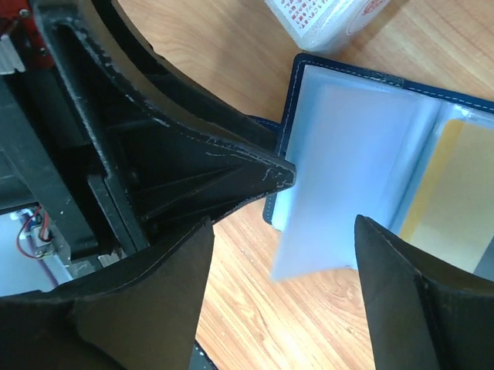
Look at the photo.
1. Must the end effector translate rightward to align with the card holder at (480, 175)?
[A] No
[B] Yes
B
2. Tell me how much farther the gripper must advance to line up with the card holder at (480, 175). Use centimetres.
1.4 centimetres
